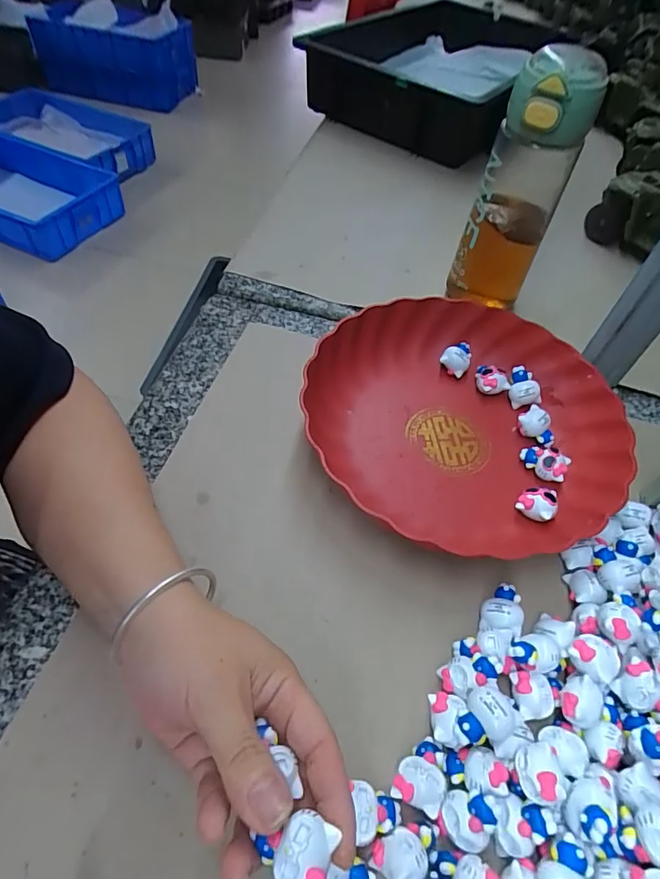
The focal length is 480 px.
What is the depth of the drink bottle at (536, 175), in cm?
43.3
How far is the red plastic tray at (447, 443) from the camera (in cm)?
38.8
